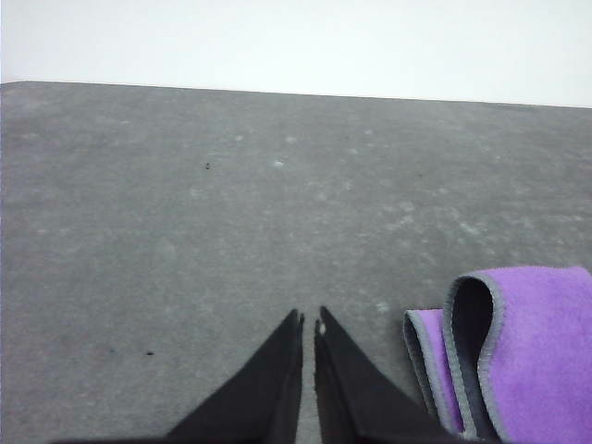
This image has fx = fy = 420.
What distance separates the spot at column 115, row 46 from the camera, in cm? The depth is 64.8 cm.
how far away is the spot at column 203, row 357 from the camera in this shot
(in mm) About 249 mm.
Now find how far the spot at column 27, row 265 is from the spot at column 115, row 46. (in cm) My estimate is 46.4 cm.
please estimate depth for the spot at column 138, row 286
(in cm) That's 29.5 cm.
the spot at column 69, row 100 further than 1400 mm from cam No
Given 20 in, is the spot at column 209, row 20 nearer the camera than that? No
